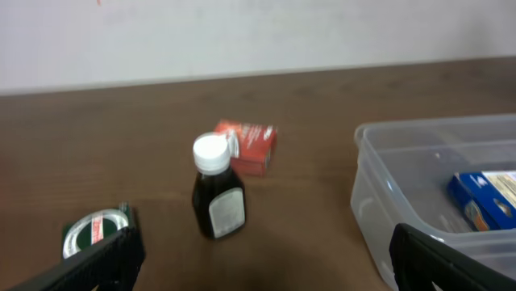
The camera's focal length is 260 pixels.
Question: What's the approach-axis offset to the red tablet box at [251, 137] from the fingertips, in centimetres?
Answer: 24.8 centimetres

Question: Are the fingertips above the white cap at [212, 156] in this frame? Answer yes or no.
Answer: No

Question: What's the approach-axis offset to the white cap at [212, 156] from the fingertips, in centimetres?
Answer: 11.3 centimetres

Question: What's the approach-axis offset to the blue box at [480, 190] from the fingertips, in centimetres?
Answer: 15.5 centimetres

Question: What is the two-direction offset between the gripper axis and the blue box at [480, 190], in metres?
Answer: 0.234 metres to the right; 0.090 metres down

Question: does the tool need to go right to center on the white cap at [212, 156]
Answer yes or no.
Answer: No

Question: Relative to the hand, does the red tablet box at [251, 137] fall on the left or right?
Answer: Left

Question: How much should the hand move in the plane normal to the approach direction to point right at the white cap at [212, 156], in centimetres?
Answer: 3.7 centimetres to the left; 2.7 centimetres down

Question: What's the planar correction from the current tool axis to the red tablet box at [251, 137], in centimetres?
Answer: 1.1 centimetres to the left; 7.2 centimetres down

